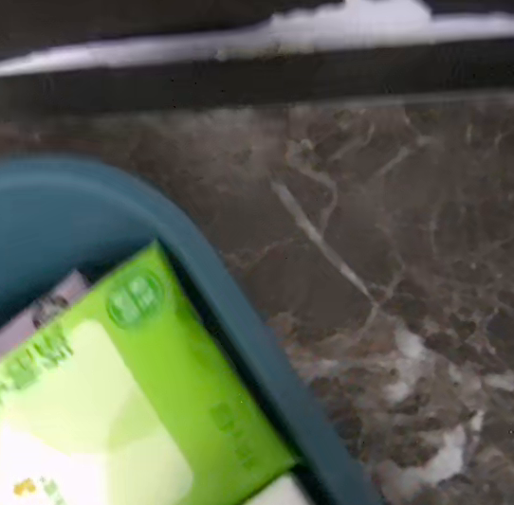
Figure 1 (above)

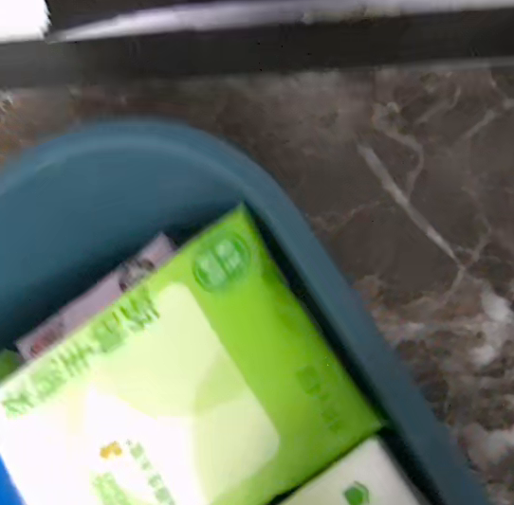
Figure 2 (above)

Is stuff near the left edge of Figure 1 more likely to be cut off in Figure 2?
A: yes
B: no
B

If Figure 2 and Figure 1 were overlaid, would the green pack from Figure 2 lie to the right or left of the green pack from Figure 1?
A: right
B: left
A

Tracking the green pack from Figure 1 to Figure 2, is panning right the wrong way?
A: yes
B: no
B

